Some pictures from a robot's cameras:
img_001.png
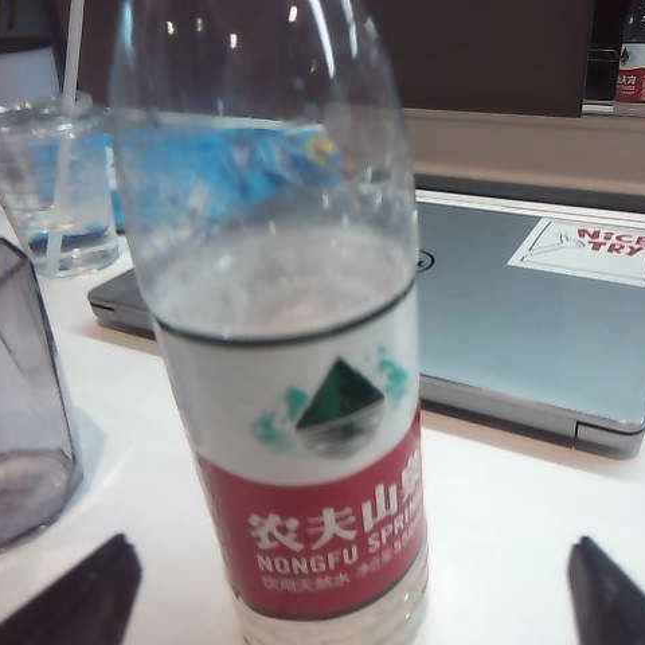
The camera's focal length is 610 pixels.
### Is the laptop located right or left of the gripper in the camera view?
Right

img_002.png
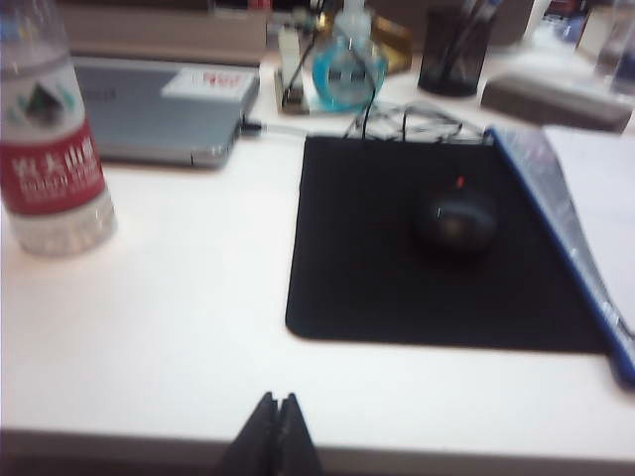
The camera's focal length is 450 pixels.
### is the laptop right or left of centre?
Left

